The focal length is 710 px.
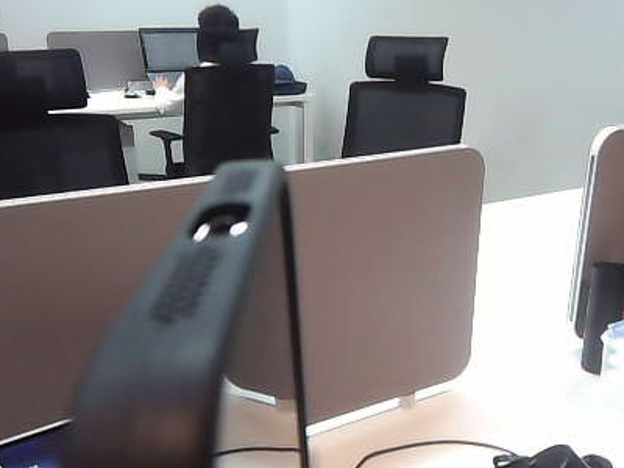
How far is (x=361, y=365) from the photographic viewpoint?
88.9 cm

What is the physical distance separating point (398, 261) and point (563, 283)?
2.123 ft

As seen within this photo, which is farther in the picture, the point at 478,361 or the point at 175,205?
the point at 478,361

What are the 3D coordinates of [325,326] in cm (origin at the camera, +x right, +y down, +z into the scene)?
(1.6, 11.2, 84.5)

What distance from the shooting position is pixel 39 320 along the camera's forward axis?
680 mm

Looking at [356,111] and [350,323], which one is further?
[356,111]

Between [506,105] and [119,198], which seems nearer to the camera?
[119,198]

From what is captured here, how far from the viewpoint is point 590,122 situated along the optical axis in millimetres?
2863

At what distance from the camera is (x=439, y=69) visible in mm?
2606

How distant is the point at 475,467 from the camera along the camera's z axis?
826 millimetres

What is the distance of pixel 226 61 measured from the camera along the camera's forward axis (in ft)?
10.91

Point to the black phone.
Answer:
(177,415)

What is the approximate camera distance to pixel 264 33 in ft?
16.54

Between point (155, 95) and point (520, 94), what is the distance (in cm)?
204.4

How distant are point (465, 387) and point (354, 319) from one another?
0.25 metres

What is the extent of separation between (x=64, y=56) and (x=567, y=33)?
1.98 metres

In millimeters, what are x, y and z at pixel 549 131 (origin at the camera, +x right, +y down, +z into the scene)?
(1030, -442, 3065)

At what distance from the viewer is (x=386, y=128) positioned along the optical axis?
2.73 metres
